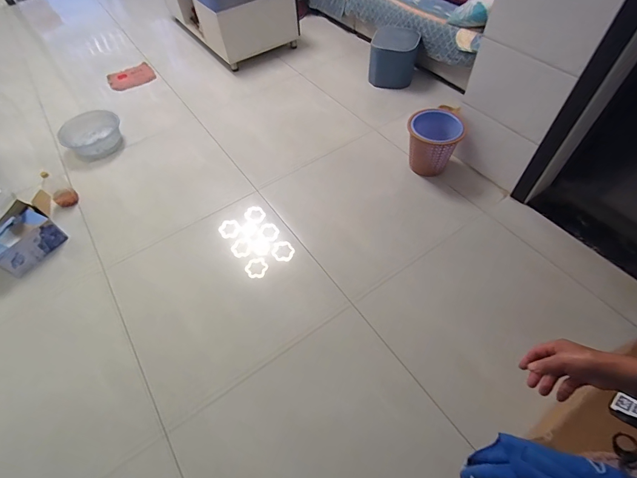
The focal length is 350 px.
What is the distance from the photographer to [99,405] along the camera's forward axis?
1.25m

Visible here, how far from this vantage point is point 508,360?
1.26m

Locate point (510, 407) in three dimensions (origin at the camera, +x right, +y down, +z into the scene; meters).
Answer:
(0.643, 0.567, 1.164)

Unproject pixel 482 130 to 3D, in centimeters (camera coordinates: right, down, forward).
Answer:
(80.7, -53.4, 170.3)

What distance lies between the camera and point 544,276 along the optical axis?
1465 mm

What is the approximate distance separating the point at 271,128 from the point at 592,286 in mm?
1944

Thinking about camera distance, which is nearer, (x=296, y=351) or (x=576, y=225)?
(x=296, y=351)

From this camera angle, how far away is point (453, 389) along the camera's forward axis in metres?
1.24

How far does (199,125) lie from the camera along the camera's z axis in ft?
7.09

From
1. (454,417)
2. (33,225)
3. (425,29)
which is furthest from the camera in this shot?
(425,29)

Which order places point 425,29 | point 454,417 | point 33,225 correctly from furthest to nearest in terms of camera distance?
point 425,29 → point 33,225 → point 454,417

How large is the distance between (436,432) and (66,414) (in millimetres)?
1314

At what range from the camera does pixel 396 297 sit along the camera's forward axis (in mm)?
1448

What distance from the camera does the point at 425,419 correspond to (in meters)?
1.21

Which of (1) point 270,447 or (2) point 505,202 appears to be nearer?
(1) point 270,447

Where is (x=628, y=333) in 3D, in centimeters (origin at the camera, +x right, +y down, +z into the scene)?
(115.3, 35.0, 128.8)

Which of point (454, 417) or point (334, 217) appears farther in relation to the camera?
point (334, 217)

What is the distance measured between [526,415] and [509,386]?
0.10m

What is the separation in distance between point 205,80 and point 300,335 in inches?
76.86

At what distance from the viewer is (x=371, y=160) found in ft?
5.94

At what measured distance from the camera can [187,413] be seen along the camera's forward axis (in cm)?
122.6

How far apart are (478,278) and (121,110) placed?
7.666 ft

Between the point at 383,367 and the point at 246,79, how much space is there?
2105 mm
